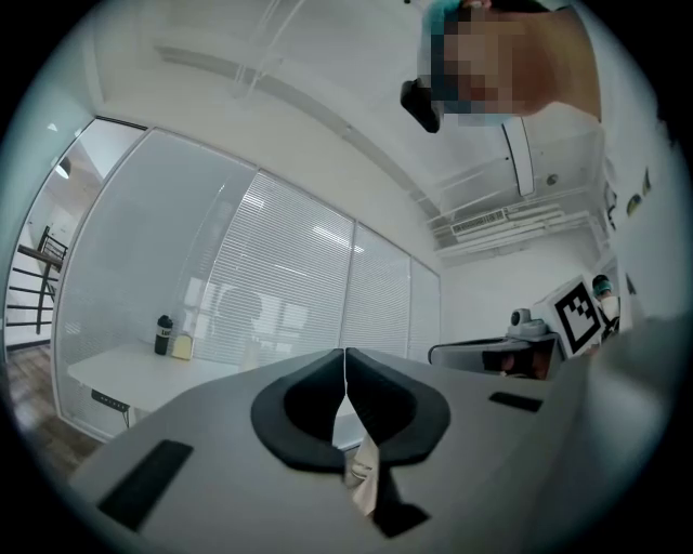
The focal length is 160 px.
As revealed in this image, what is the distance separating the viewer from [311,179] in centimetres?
148.3

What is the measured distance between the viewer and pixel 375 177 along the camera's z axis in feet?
7.111

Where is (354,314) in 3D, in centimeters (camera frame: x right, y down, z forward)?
(8.0, 38.0, 154.7)

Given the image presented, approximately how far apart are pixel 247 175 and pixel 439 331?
346.3 cm

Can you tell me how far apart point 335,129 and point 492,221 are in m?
2.835

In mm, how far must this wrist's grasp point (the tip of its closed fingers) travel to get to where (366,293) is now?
1595

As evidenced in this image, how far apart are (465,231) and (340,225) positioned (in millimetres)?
2296

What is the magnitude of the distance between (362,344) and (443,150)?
2677mm

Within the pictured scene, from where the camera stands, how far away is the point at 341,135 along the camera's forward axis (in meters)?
1.869

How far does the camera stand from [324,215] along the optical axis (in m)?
1.535

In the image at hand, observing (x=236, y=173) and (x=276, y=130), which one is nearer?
(x=236, y=173)

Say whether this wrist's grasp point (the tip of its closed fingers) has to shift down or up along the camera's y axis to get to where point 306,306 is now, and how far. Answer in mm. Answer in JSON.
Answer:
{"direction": "down", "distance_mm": 201}

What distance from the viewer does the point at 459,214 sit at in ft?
8.768

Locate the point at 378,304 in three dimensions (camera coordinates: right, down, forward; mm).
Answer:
(357, 328, 1773)

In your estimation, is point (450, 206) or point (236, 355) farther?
point (450, 206)

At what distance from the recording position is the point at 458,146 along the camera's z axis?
1.596 metres

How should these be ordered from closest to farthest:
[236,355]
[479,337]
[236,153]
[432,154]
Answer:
[236,355] < [236,153] < [432,154] < [479,337]

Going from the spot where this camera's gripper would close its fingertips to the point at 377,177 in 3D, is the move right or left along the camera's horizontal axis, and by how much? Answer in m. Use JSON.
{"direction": "right", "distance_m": 0.456}

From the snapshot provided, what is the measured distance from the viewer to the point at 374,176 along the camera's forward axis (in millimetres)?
2163

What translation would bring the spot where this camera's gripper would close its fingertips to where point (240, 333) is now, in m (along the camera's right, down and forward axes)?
(-0.711, 0.340, 0.837)

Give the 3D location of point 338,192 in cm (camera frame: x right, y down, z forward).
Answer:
(-8.7, -91.4, 167.6)

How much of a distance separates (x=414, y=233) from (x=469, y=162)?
139.8 cm

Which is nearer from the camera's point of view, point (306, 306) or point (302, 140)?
point (306, 306)

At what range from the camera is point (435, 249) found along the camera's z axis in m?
3.059

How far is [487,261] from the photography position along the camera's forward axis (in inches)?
100.96

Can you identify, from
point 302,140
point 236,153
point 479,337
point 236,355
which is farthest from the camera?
point 479,337

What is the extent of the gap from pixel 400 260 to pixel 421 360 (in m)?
1.553
